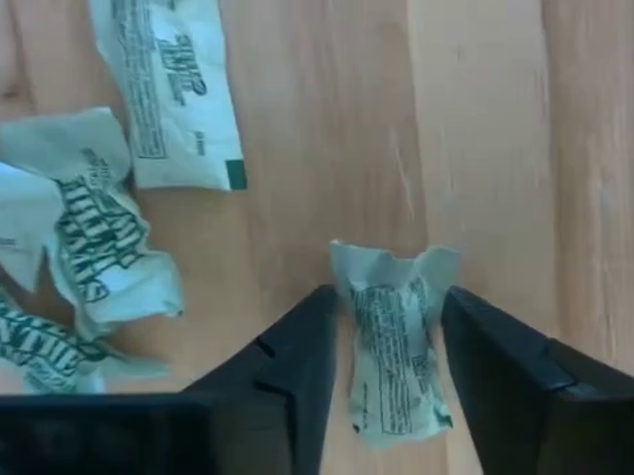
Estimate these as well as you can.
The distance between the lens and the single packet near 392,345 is 0.11m.
